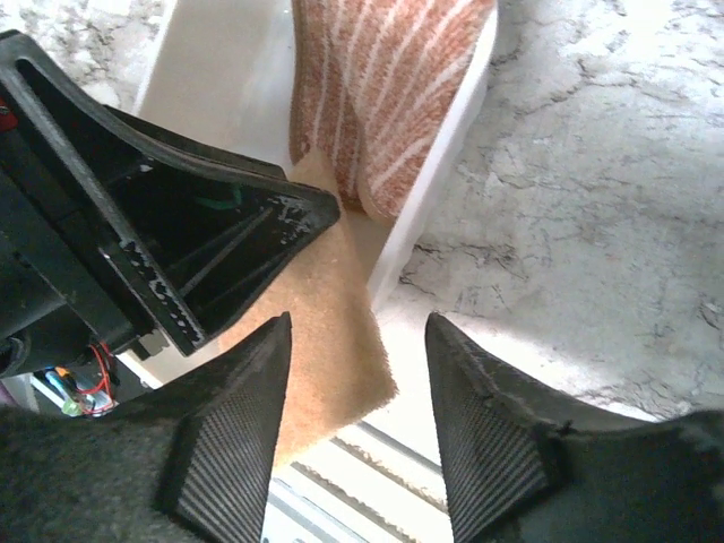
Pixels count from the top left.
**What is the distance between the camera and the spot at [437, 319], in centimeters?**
13.8 centimeters.

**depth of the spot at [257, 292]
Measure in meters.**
0.181 meters.

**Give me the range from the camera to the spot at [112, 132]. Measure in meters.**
0.129 meters.

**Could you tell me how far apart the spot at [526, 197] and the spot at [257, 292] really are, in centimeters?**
13.9 centimeters.

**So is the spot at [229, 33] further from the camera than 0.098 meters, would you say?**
Yes.

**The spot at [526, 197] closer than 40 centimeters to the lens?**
Yes.

